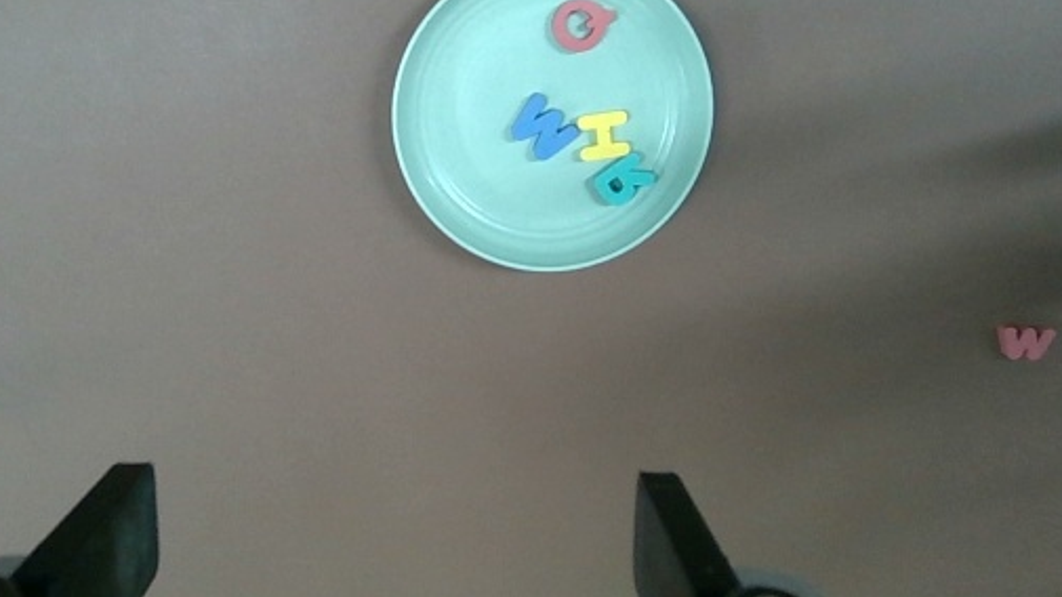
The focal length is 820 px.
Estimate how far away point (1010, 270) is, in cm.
56.0
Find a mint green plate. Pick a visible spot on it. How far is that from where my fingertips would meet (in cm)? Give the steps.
Where the fingertips would meet: pixel (397, 512), depth ≈ 16.4 cm
Mint green plate: pixel (480, 53), depth ≈ 51.7 cm
Forward = object depth - fingertip depth = 51.7 - 16.4 = 35.3 cm
Right of the fingertips ≈ 3.1 cm
Down from the fingertips ≈ -15.8 cm
Total distance = sqrt(forward^2 + right^2 + down^2) = sqrt(35.3^2 + 3.1^2 + (-15.8)^2) = 38.8 cm
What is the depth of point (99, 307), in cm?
56.1
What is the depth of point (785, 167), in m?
0.541
